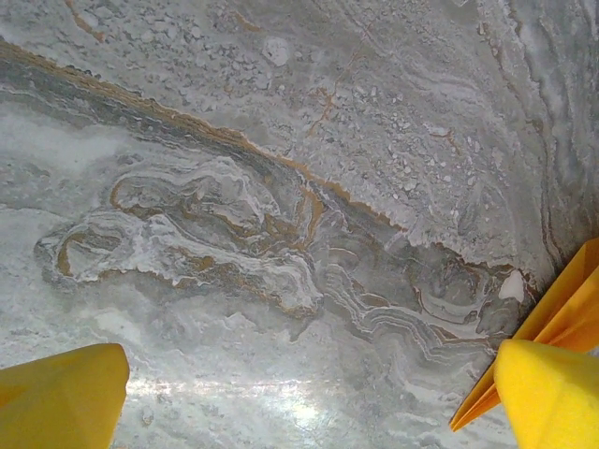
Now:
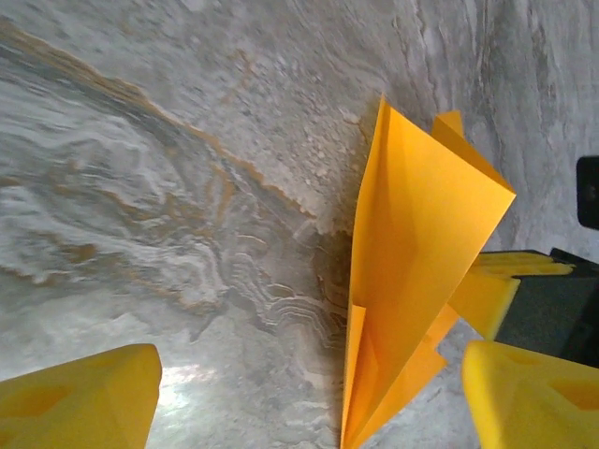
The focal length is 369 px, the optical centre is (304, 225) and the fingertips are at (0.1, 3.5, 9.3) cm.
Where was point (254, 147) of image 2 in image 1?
[339, 169]
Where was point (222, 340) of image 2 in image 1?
[319, 342]
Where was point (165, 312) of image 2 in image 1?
[268, 314]
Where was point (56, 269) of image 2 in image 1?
[186, 275]
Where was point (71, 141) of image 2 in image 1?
[194, 179]
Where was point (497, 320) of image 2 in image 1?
out of view
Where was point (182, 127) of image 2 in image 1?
[275, 159]
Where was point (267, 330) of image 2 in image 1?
[362, 337]
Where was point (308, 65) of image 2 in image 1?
[387, 89]
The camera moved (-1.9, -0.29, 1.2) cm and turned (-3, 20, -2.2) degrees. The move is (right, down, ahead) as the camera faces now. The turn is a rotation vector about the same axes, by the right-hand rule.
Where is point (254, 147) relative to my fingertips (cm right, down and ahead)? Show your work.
Match in image 1: (339, 169)
Lens distortion: small
Corrected for the turn = (339, 169) rotated by (3, -20, 2.2) degrees = (210, 146)
Disparity in x = 210 - 254 = -44 px
Pixels from centre = 210 - 304 = -94 px
Depth = (focal length * move right - pixels from centre * move ahead) / disparity = (369 * (-1.9) - (-94) * 1.2) / (-44) = (-701.1 - (-112.8)) / (-44) = -588.3 / (-44) = 13.4 cm
Right of the camera = (x - centre x) * depth / focal length = (254 - 304) * 13.4 / 369 = -1.8 cm
Down from the camera = (y - centre y) * depth / focal length = (147 - 225) * 13.4 / 369 = -2.8 cm
Offset = (right, down, depth) - fingertips = (-1.8, -2.8, 13.4) - (0.1, 3.5, 9.3) = (-1.9, -6.3, 4.1) cm
Between the fingers? no
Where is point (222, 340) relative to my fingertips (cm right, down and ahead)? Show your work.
Match in image 1: (319, 342)
Lens distortion: small
Corrected for the turn = (319, 342) rotated by (3, -20, 2.2) degrees = (183, 324)
Disparity in x = 183 - 222 = -39 px
Pixels from centre = 183 - 304 = -121 px
Depth = (focal length * move right - pixels from centre * move ahead) / disparity = (369 * (-1.9) - (-121) * 1.2) / (-39) = (-701.1 - (-145.2)) / (-39) = -555.9 / (-39) = 14.3 cm
Right of the camera = (x - centre x) * depth / focal length = (222 - 304) * 14.3 / 369 = -3.2 cm
Down from the camera = (y - centre y) * depth / focal length = (340 - 225) * 14.3 / 369 = 4.5 cm
Offset = (right, down, depth) - fingertips = (-3.2, 4.5, 14.3) - (0.1, 3.5, 9.3) = (-3.3, 1.0, 5.0) cm
Between the fingers? no
